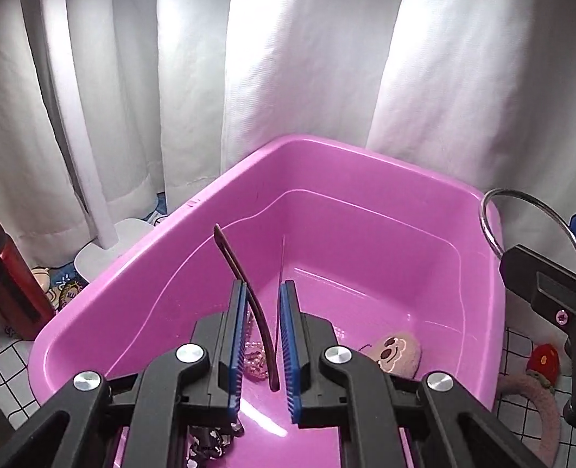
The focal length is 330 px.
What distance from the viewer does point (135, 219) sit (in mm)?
494

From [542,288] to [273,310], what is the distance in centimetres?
34.0

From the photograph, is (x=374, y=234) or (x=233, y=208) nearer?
(x=233, y=208)

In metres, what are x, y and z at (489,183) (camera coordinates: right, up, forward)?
(0.212, 0.048, 0.301)

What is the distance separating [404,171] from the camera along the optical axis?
0.329 meters

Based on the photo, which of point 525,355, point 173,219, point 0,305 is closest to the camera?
point 173,219

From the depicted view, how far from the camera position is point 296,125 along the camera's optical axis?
359mm

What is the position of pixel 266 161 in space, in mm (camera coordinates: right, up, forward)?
(-22, 73, 331)

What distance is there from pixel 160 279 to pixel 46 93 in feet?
0.860

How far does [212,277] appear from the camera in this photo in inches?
12.28

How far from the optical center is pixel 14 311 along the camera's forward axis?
11.46 inches

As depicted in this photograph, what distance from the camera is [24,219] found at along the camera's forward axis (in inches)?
14.14

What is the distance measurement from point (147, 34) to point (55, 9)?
17.9 cm

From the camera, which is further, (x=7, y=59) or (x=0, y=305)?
(x=0, y=305)

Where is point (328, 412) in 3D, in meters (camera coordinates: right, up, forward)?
(0.010, -0.042, 0.070)

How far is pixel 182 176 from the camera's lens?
47.1 centimetres

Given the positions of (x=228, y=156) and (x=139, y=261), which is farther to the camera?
(x=228, y=156)

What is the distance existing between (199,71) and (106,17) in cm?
14.3

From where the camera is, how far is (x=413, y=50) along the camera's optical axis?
0.834ft

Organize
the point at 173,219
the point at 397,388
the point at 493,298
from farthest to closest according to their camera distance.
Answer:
1. the point at 173,219
2. the point at 493,298
3. the point at 397,388

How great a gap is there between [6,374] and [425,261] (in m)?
0.533

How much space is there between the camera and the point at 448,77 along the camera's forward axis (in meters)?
0.253

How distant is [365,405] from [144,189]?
1.671ft
